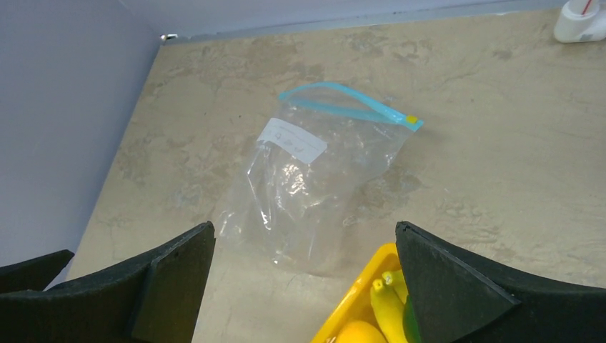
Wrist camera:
<question>How far are pixel [111, 286] and pixel [166, 49] from each other in millimeters? Answer in JSON.</question>
<answer>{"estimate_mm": 767}</answer>
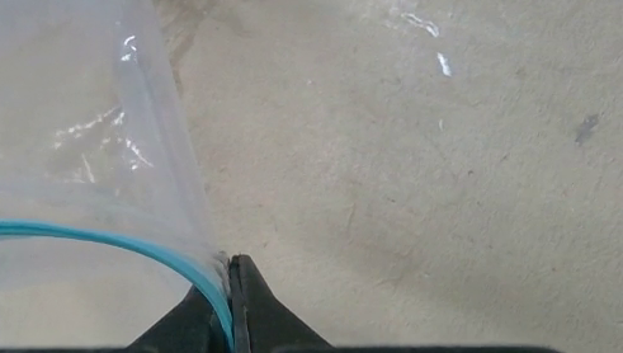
<question>How far are pixel [173, 86] and pixel [163, 208] from each other in millimeters? Answer in JSON.</question>
<answer>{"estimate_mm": 61}</answer>
